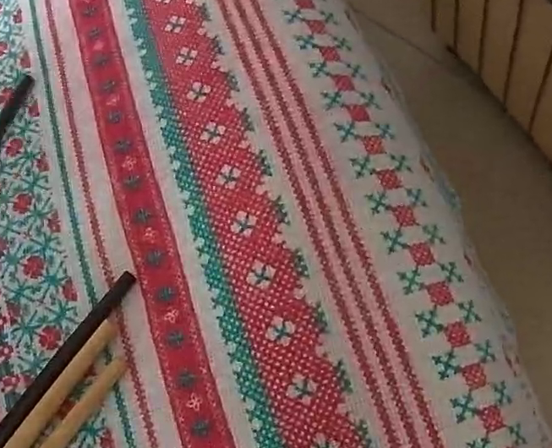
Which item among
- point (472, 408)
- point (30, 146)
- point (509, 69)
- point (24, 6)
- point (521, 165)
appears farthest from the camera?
point (521, 165)

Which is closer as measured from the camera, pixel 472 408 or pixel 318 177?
pixel 472 408

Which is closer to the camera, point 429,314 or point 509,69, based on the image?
point 429,314

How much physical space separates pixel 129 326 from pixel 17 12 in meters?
0.135

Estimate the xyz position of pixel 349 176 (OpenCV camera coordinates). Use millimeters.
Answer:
(20, -13, 168)

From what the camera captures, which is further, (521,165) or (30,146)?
(521,165)

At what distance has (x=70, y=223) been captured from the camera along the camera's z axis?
0.179 metres

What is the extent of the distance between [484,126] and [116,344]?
1.403ft

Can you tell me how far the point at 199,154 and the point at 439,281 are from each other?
0.076 m

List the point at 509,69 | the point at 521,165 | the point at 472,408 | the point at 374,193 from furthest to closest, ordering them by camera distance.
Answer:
the point at 521,165 > the point at 509,69 > the point at 374,193 > the point at 472,408

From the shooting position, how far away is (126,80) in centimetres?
19.2

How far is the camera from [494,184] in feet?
1.620

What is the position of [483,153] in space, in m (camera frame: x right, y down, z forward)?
(0.174, -0.062, 0.503)

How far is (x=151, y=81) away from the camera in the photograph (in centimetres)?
19.0

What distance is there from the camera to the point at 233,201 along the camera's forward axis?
0.169m

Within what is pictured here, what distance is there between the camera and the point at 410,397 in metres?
0.145

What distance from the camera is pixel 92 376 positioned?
161 mm

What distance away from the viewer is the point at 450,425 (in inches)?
5.60

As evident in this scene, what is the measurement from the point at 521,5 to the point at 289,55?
0.225 metres

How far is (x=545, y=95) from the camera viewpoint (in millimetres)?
382

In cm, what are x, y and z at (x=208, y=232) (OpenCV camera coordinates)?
(-1.8, 0.2, 16.8)

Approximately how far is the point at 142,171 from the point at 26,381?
0.230 feet

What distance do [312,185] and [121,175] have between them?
0.057 m
